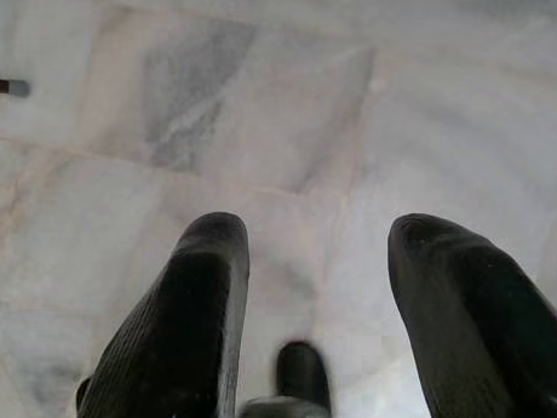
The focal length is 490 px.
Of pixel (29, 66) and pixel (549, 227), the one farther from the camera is pixel (29, 66).
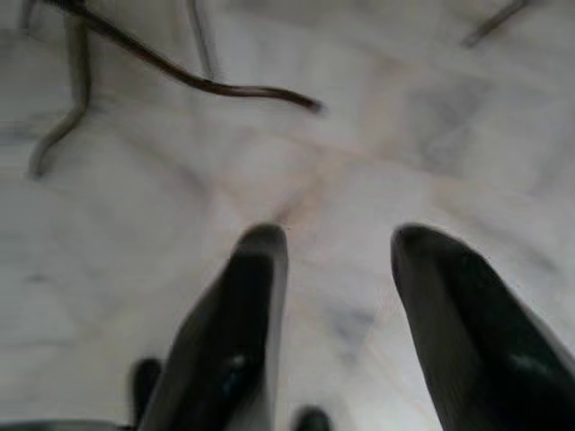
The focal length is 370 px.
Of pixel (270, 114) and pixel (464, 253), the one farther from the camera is pixel (270, 114).
